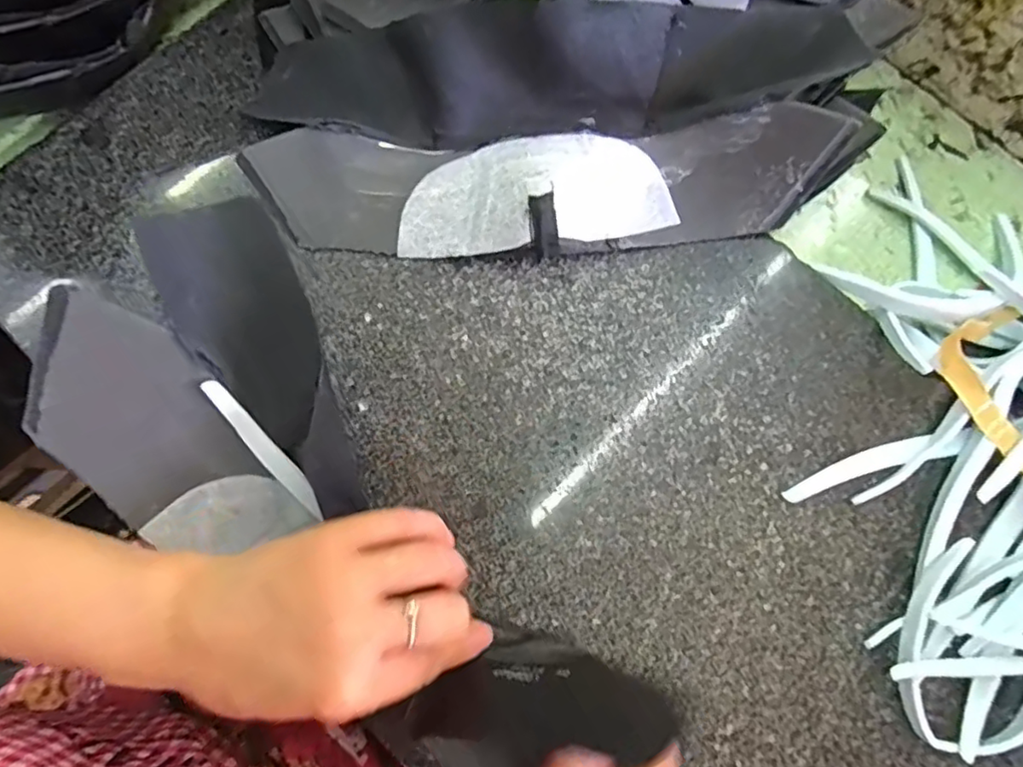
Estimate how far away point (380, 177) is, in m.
0.29
